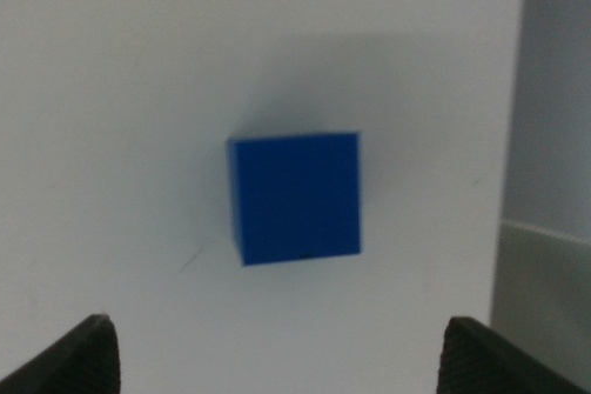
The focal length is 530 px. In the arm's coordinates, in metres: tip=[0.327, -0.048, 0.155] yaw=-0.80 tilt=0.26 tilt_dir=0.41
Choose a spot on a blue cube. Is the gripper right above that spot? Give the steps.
Blue cube: at (295, 171)
Going straight down, the gripper lands at: (246, 259)
Offset right in the image ≈ 0.020 m
Offset up in the image ≈ 0.036 m
Image right, in the arm's axes = (cos(yaw), sin(yaw)) = (cos(-0.80), sin(-0.80)) = (0.697, -0.717)
Image up, in the arm's axes = (-sin(yaw), cos(yaw)) = (0.717, 0.697)
Move = offset right * image right + offset up * image up = 0.020 * (0.697, -0.717) + 0.036 * (0.717, 0.697) = (0.040, 0.011) m
Goal = tip + move = (0.327, -0.048) + (0.040, 0.011) = (0.367, -0.037) m
Distance to move = sqrt(0.040^2 + 0.011^2) = 0.041 m
Lined up (within 0.02 m)? 0.041 >= 0.02, so no
